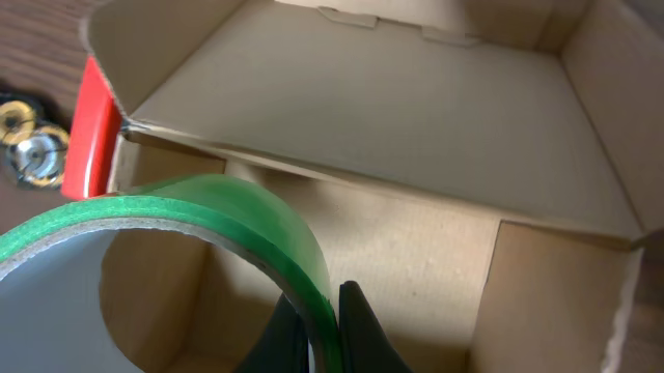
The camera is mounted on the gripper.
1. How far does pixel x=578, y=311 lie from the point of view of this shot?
around 13.2 cm
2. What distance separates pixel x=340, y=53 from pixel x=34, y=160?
around 21.2 cm
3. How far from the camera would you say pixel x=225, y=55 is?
around 15.9 cm
